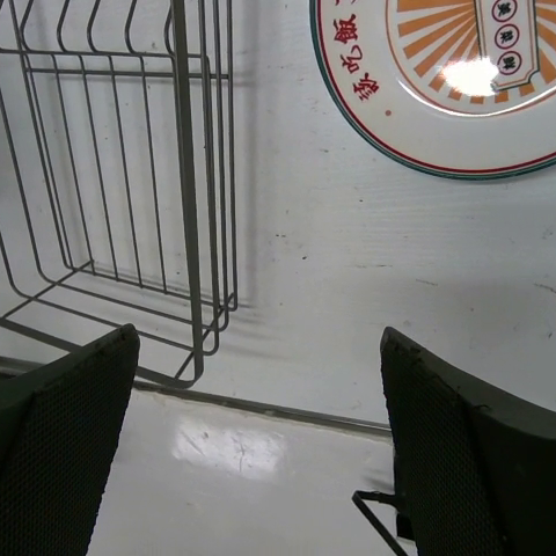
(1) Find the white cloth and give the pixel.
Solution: Not in frame
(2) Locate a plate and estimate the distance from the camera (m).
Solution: (485,81), 0.27m
